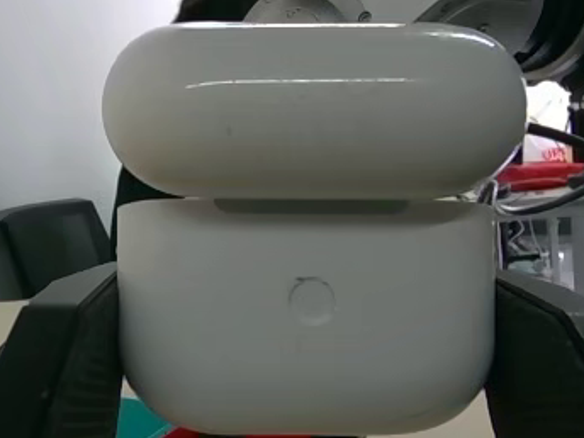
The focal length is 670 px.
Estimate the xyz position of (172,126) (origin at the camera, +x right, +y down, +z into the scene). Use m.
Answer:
(-0.014, -0.011, 0.079)

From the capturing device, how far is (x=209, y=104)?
0.256 feet

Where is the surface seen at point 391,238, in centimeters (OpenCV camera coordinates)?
(1.2, 0.2, 8.5)

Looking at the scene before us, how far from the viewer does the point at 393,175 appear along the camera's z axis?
0.265 ft

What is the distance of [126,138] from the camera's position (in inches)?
3.24

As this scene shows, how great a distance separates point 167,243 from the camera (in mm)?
85

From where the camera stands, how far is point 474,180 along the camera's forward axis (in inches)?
3.33

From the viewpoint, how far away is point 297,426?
3.44 inches

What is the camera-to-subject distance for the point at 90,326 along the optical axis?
3.07 inches

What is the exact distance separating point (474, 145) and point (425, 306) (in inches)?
0.81

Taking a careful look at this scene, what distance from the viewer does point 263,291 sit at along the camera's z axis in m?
0.08

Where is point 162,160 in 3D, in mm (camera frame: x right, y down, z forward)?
(-16, -7, 81)

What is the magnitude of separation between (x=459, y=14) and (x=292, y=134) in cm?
19.6

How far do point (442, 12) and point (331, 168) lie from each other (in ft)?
0.60

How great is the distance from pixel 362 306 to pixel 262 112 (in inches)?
1.06

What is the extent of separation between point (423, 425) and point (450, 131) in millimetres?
38

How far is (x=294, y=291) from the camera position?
0.08 m
